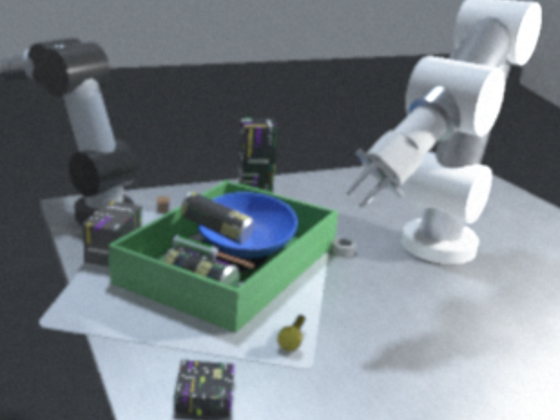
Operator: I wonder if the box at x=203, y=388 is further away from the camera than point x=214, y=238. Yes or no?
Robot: No.
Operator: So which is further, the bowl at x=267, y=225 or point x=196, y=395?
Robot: bowl at x=267, y=225
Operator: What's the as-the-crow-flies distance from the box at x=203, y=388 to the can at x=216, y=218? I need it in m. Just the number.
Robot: 0.39
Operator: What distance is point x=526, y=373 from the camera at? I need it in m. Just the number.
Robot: 1.08
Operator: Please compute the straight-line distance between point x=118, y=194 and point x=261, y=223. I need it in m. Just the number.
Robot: 0.30
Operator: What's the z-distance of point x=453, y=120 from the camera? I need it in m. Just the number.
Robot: 1.13
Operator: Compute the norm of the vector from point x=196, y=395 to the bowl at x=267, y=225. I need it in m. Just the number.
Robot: 0.52
